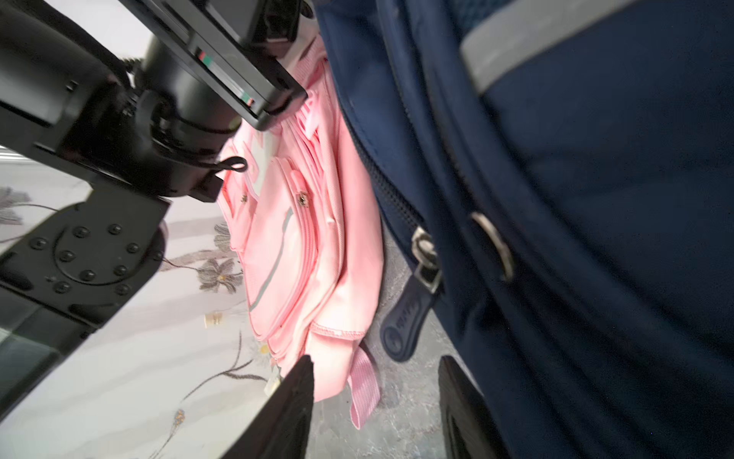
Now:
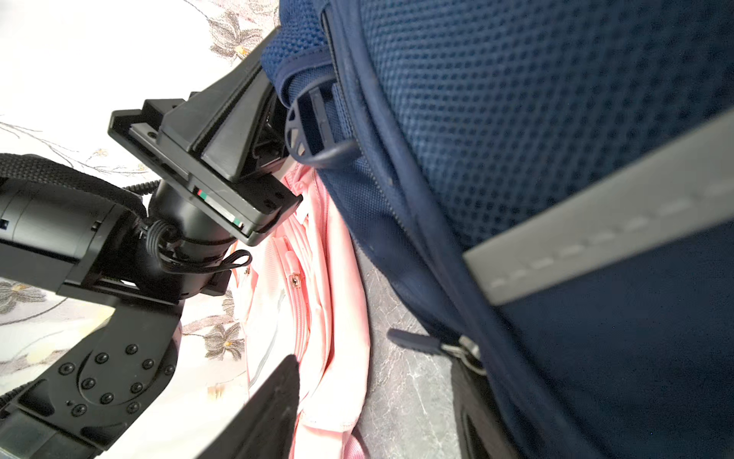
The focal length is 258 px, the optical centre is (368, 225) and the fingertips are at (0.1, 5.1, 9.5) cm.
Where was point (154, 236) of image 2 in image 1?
[146, 108]
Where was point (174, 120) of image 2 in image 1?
out of view
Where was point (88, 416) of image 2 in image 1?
[73, 293]
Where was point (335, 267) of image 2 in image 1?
[348, 182]
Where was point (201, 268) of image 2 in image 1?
[194, 161]
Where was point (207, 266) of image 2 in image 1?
[202, 160]
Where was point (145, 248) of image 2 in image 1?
[130, 125]
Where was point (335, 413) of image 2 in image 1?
[346, 323]
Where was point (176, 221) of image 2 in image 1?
[170, 95]
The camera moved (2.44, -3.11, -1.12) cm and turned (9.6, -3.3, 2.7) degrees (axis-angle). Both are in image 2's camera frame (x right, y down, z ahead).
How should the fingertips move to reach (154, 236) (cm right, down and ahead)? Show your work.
In image 1: (146, 108)
Lens distortion: small, but non-square pixels can throw off triangulation
Estimated depth ≈ 16.6 cm
Right of the camera = (x - centre x) × depth / focal length = (154 - 368) × 16.6 / 258 = -13.8 cm
Down from the camera = (y - centre y) × depth / focal length = (236 - 225) × 16.6 / 258 = 0.7 cm
Offset = (right, down, depth) - fingertips = (-13.8, 0.7, 16.6) - (0.1, 5.1, 9.5) = (-13.9, -4.4, 7.1) cm
Would the fingertips close on that exact spot? no
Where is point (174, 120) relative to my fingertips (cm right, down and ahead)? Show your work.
In image 1: out of view, so can't triangulate
Estimated depth ≈ 13.4 cm
Right of the camera ≈ -10.2 cm
Down from the camera ≈ -5.1 cm
Offset = (right, down, depth) - fingertips = (-10.2, -5.1, 13.4) - (0.1, 5.1, 9.5) = (-10.3, -10.2, 3.9) cm
Would the fingertips close on that exact spot? no
